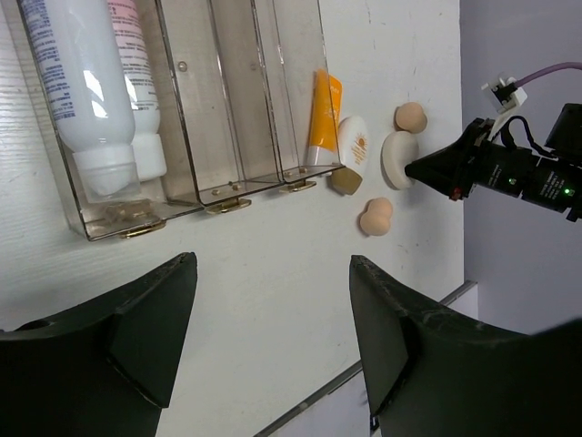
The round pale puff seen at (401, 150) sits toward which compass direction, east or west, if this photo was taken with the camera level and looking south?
west
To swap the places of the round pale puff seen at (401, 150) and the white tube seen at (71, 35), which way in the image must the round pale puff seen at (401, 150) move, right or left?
left
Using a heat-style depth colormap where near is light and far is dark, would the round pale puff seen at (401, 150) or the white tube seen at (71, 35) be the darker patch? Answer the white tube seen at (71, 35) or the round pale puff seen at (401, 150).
the round pale puff
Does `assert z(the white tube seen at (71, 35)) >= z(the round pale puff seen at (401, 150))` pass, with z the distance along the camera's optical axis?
no
